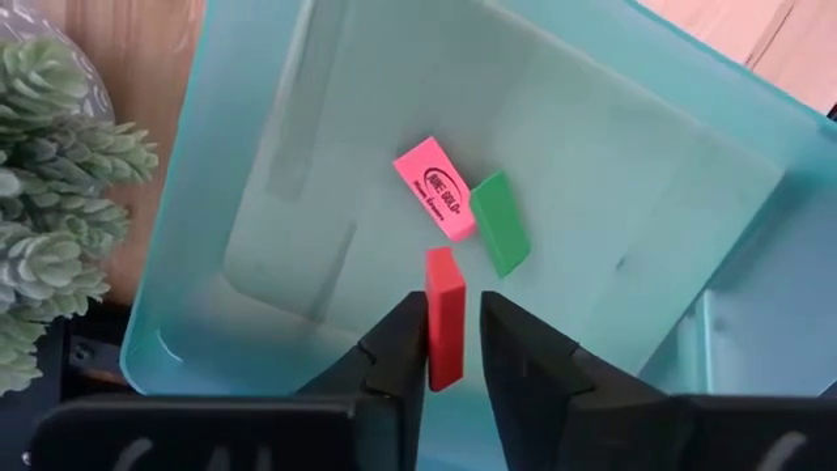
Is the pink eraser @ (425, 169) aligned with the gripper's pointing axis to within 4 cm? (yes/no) Yes
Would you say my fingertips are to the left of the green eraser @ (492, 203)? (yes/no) Yes
